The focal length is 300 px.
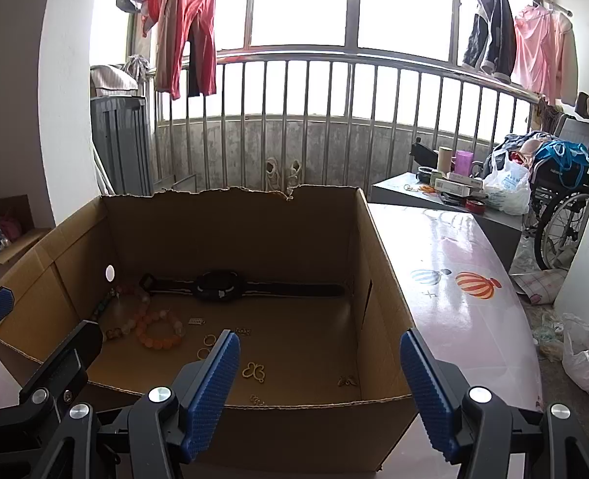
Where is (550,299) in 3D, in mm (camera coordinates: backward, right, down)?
(-973, 1151, 249)

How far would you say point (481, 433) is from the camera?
50 mm

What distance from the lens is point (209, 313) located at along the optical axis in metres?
0.301

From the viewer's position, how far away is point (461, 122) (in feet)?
5.645

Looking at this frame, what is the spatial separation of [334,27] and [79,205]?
1936 millimetres

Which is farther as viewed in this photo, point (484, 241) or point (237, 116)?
point (237, 116)

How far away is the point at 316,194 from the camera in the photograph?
0.293 meters

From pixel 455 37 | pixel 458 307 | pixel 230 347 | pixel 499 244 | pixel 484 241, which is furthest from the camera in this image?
pixel 455 37

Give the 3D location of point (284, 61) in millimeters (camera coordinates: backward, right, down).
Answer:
(-1758, -83, -1192)

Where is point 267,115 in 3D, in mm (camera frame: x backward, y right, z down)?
(-1948, -192, -856)

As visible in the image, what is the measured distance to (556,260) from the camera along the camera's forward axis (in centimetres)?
110.3

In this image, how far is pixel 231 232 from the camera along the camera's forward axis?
1.031ft

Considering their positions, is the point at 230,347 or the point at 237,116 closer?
the point at 230,347

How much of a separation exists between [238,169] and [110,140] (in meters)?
1.072

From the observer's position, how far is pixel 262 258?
12.77 inches

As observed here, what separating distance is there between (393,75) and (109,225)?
1.936 meters

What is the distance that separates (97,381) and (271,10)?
7.862 feet

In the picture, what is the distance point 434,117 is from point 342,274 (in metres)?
1.890

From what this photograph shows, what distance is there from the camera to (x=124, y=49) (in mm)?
1758

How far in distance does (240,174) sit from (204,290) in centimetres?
195.7

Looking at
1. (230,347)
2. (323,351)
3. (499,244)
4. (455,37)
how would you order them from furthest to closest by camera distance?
(455,37) → (499,244) → (323,351) → (230,347)

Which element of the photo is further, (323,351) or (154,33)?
(154,33)

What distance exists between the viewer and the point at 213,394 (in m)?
0.084
